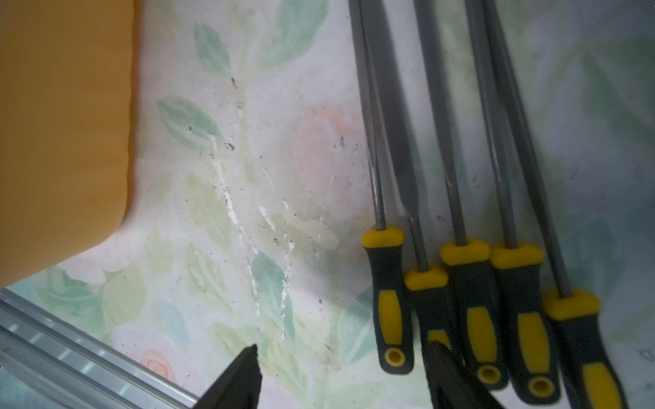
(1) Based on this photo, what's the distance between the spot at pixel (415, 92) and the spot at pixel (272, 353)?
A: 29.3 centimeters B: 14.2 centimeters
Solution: B
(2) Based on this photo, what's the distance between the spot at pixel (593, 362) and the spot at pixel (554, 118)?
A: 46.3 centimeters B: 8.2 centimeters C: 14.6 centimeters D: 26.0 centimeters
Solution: B
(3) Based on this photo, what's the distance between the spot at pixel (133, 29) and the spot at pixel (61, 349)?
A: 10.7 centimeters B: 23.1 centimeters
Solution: B
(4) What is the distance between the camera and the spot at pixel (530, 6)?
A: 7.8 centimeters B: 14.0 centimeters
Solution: A
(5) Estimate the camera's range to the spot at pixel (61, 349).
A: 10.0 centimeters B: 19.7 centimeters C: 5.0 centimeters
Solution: B
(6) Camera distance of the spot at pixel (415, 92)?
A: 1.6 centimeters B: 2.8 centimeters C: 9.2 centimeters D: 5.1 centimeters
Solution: C
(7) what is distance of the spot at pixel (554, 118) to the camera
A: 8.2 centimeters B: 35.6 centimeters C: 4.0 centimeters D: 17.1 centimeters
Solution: A
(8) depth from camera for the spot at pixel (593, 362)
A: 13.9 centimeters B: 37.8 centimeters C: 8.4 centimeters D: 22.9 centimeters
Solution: C
